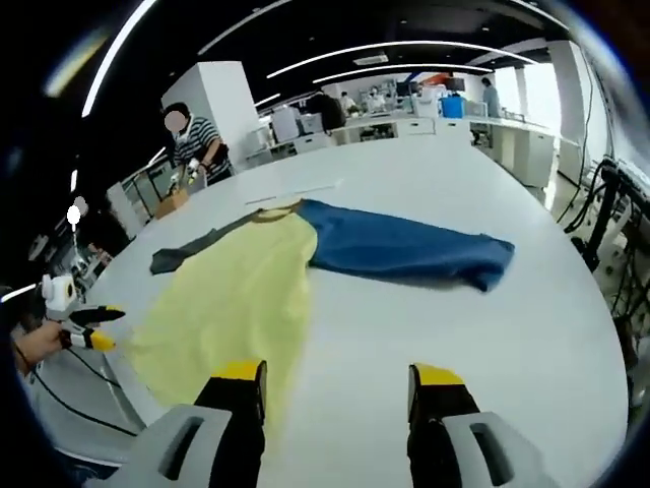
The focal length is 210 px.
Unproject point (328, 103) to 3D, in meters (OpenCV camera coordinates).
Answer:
(-0.059, -1.727, 1.847)

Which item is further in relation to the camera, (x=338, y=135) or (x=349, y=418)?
(x=338, y=135)

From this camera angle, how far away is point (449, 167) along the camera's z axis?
0.452 meters

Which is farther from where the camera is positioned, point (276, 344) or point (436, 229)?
point (436, 229)

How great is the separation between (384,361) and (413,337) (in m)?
0.033

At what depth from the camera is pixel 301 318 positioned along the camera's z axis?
215 millimetres

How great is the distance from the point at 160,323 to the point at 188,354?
126 millimetres

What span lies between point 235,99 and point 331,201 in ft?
10.515

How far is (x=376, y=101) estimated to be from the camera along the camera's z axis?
14.411ft

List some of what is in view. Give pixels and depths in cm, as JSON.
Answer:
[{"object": "sleeve", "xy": [406, 247], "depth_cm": 25.4}]

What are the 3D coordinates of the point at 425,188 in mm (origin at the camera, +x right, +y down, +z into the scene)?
(180, -148, 380)

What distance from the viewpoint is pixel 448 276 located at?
0.202 metres

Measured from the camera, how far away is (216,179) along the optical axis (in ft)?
4.697

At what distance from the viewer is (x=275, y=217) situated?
1.399ft

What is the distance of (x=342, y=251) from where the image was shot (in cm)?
27.9

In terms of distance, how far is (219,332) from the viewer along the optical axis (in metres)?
0.222

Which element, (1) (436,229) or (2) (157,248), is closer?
(1) (436,229)

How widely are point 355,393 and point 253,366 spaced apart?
0.092 m
